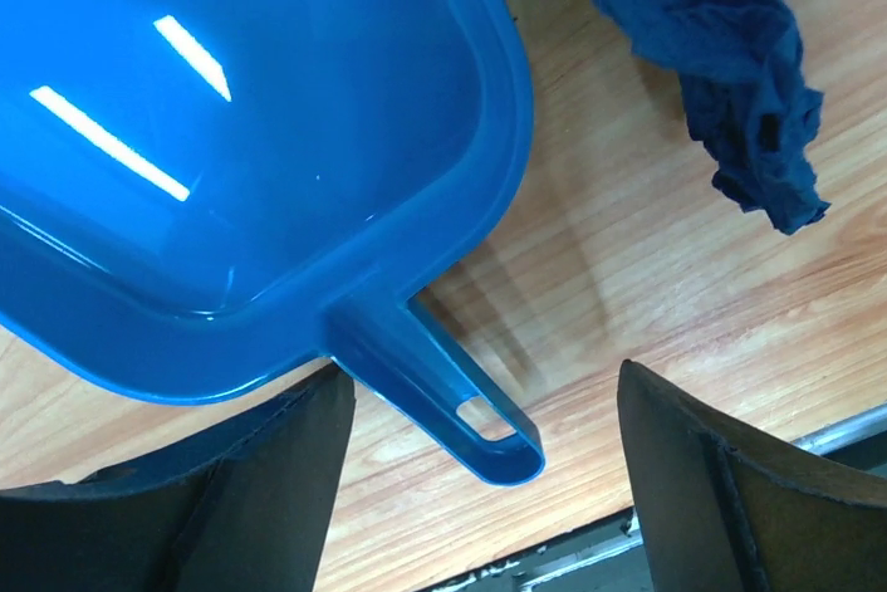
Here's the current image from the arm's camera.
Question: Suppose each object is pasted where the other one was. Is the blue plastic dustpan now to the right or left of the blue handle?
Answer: Right

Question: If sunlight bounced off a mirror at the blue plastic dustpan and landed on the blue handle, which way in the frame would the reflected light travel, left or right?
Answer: Right

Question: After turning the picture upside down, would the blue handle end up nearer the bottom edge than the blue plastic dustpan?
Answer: No

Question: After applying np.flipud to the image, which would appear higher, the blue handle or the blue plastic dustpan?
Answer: The blue handle

